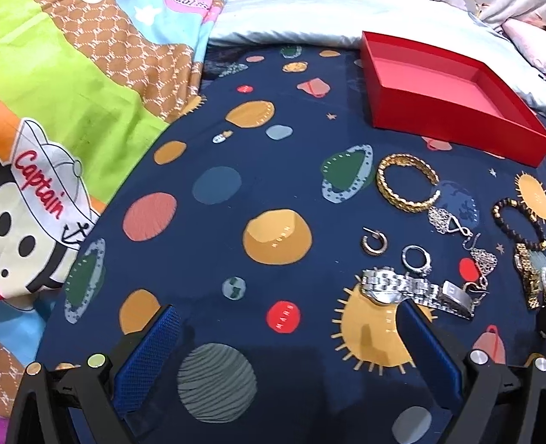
[request] Could you estimate how far the empty red box @ [453, 88] is from the camera? Reply in plain English.
[reply] Roughly 31.2 cm from the viewpoint.
[request] Looking from the camera, how much further away is the cloth @ [242, 187] than the silver watch @ [414, 290]? Reply in plain English.
[reply] It's 6.3 cm deeper.
[request] Estimate the true distance between the silver watch @ [414, 290] and the cloth @ [242, 187]. Reply in plain English.
[reply] Close to 15.0 cm.
[request] distance from camera to the pale blue sheet @ [285, 11]? Reply in plain English.
[reply] I'd say 45.8 cm.
[request] Estimate the camera's range to the spot at pixel [222, 156]. Reply in plain English.
[reply] Estimated at 23.6 cm.
